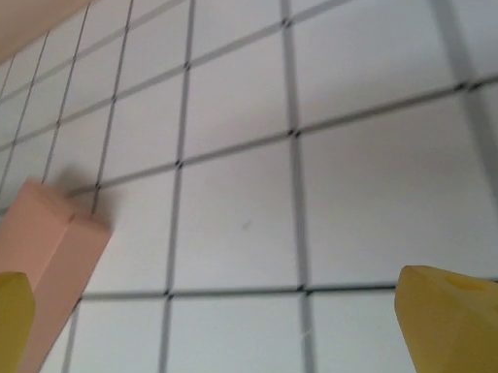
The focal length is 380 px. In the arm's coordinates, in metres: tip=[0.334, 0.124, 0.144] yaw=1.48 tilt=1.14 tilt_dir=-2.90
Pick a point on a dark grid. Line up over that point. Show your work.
Dark grid: at (468, 86)
Spot straight below the gripper: (371, 340)
Gap right in the image ≈ 0.081 m
Gap up in the image ≈ 0.117 m
Image right, in the arm's axes = (cos(yaw), sin(yaw)) = (cos(1.48), sin(1.48)) = (0.091, 0.996)
Image up, in the arm's axes = (-sin(yaw), cos(yaw)) = (-0.996, 0.091)
Move = gap right · image right + gap up · image up = 0.081 · (0.091, 0.996) + 0.117 · (-0.996, 0.091) = (-0.109, 0.091) m
New position = tip + move = (0.334, 0.124) + (-0.109, 0.091) = (0.225, 0.215) m
Distance to move = √((-0.109)² + 0.091²) = 0.142 m
Lined up to begin with (within 0.02 m)? 0.142 ≥ 0.02, so no
